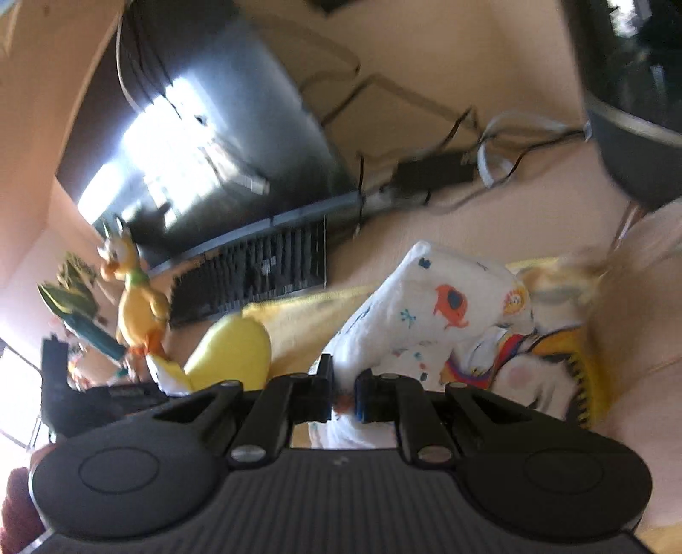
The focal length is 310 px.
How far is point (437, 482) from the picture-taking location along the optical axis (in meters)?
0.047

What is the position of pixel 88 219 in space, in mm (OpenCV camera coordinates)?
(-665, -177, 626)

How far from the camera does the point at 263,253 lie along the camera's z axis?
506 millimetres

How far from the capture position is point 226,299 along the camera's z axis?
529 mm

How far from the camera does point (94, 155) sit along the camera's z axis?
0.439m

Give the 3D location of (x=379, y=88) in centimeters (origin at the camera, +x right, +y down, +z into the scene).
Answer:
(5.0, -27.5, 37.6)

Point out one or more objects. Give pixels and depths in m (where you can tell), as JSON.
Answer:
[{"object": "white cloth", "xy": [426, 311]}, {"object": "towel", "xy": [306, 307], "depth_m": 0.442}]

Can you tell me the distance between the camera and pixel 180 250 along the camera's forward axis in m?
0.590

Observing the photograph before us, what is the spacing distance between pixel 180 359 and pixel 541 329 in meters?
0.595

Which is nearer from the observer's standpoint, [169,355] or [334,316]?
[334,316]

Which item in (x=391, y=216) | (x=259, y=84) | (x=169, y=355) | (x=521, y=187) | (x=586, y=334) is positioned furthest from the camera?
(x=169, y=355)

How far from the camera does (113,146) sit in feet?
1.346

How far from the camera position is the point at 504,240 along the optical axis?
12.96 inches

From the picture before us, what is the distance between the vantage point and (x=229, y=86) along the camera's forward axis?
0.952 ft

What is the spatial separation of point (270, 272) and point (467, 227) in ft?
0.962

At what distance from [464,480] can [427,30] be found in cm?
43.7

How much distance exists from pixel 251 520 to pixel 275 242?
1.577 ft

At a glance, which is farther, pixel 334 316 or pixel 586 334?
pixel 334 316
